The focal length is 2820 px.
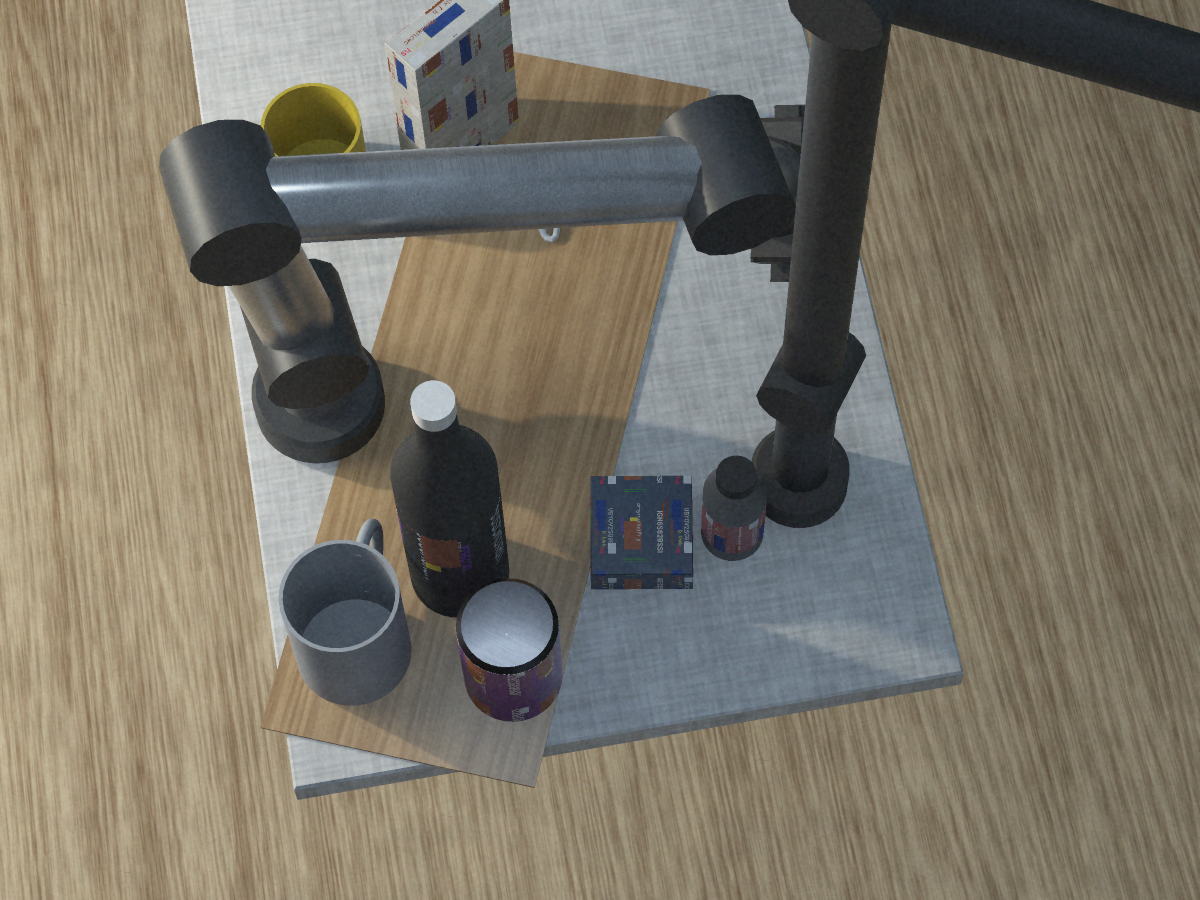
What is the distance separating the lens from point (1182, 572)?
303.9 cm

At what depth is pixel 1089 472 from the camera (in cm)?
309.0

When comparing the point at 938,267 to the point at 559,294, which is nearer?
the point at 559,294

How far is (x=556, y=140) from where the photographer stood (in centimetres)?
232.0

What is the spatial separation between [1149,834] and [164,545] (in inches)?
43.01

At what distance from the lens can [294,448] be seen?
217.8 cm

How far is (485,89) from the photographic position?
2.240 m

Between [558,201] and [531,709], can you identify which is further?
[531,709]

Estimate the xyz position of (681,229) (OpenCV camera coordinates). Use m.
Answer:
(0.066, -0.179, 2.286)

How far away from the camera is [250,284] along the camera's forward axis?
77.24 inches

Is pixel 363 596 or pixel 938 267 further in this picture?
pixel 938 267

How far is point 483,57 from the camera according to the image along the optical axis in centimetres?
219.9

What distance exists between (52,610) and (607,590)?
1.068m

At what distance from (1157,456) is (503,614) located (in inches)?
50.07

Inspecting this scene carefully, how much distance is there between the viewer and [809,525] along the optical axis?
2.168 m

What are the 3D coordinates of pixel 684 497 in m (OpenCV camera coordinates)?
(0.064, 0.036, 2.151)

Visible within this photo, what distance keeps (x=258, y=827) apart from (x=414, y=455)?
1.083 meters
